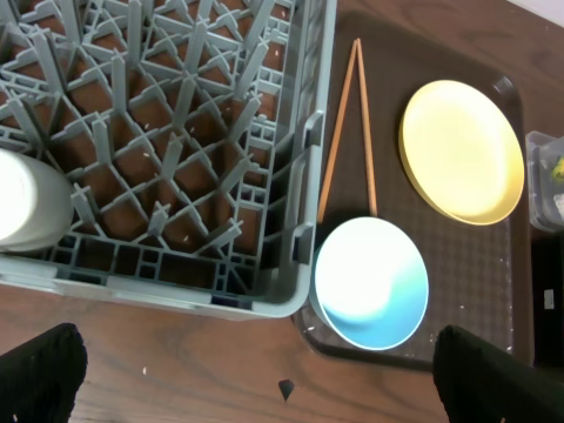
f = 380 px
The surface at column 425, row 28 sits 0.528 meters from the camera.
The distance of the surface at column 425, row 28 from the surface at column 507, row 317 is about 0.384 meters.
The estimated depth of the surface at column 423, row 180 from the camera is 0.460 meters.
Between the surface at column 173, row 200 and the surface at column 505, row 194, the one that comes first in depth is the surface at column 173, row 200.
From the lens, the surface at column 219, row 395 is about 0.327 meters away.
In this image, the depth of the surface at column 507, row 317 is roughly 0.463 meters.
Going straight from the surface at column 219, row 395 to the surface at column 505, row 194 covers 0.412 meters.
Measured from the camera, the surface at column 106, row 112 is 0.330 meters away.
